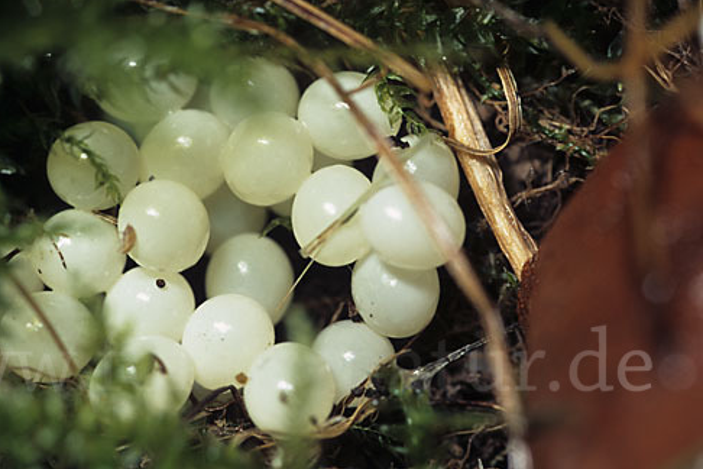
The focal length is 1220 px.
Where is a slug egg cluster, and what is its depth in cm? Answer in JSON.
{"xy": [224, 222], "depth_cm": 6.2}
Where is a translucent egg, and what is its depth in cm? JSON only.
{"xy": [408, 226], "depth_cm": 5.4}
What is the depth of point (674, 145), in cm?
4.7
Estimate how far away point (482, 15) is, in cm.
6.0
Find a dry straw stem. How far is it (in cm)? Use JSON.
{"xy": [482, 168], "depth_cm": 6.1}
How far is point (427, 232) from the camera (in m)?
0.054
